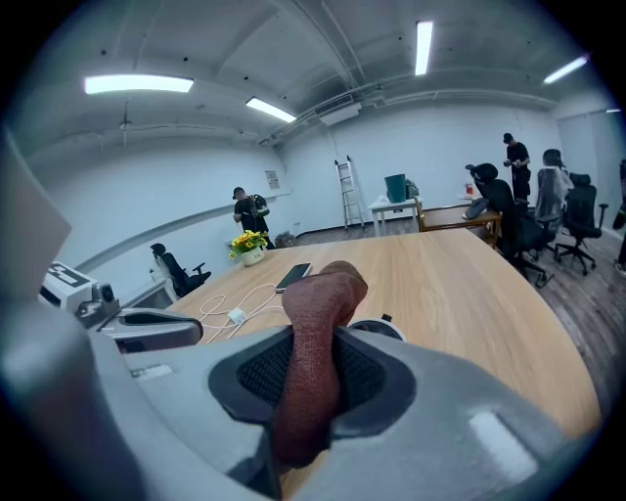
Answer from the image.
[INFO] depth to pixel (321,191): 4.09 metres.
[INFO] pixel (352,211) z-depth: 3.91 metres.
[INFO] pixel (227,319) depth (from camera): 0.35 metres.
